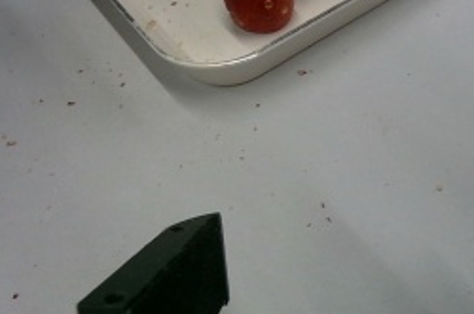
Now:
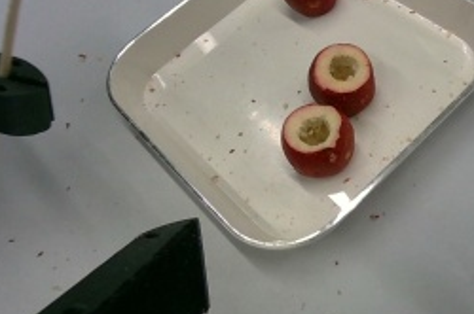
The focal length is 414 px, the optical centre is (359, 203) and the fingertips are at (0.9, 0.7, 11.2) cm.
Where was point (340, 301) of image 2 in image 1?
[255, 136]
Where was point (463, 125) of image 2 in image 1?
[398, 12]
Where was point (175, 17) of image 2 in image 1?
out of view
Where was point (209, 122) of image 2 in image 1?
out of view
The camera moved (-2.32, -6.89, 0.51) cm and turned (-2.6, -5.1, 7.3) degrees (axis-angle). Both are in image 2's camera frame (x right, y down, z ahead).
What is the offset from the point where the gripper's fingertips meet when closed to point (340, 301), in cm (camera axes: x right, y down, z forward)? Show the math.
Match in image 1: (255, 136)
Lens distortion: small
Corrected for the turn = (255, 136) rotated by (2.6, 5.1, -7.3) degrees = (284, 129)
Parallax in y = 129 − 301 = -172 px
Pixels from centre = 129 − 203 = -74 px
Depth = (focal length × move down − pixels from centre × move ahead) / parallax = (414 × (-6.89) − (-74) × 0.51) / (-172) = (-2852.46 − (-37.74)) / (-172) = -2814.72 / (-172) = 16.4 cm
Right of the camera = (x − centre x) × depth / focal length = (340 − 359) × 16.4 / 414 = -0.8 cm
Down from the camera = (y − centre y) × depth / focal length = (301 − 203) × 16.4 / 414 = 3.9 cm
From the fingertips = (right, down, depth) − fingertips = (-0.8, 3.9, 16.4) − (0.9, 0.7, 11.2) = (-1.7, 3.2, 5.2) cm
If I closed now, would that point be between the fingertips? no
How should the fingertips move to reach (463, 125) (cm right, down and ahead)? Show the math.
Match in image 1: (398, 12)
Lens distortion: small
Corrected for the turn = (398, 12) rotated by (2.6, 5.1, -7.3) degrees = (410, -19)
Parallax in y = -19 − 125 = -144 px
Pixels from centre = -19 − 203 = -222 px
Depth = (focal length × move down − pixels from centre × move ahead) / parallax = (414 × (-6.89) − (-222) × 0.51) / (-144) = (-2852.46 − (-113.22)) / (-144) = -2739.24 / (-144) = 19.0 cm
Right of the camera = (x − centre x) × depth / focal length = (463 − 359) × 19.0 / 414 = 4.8 cm
Down from the camera = (y − centre y) × depth / focal length = (125 − 203) × 19.0 / 414 = -3.6 cm
From the fingertips = (right, down, depth) − fingertips = (4.8, -3.6, 19.0) − (0.9, 0.7, 11.2) = (3.9, -4.3, 7.8) cm
If I closed now, would that point be between the fingertips? no
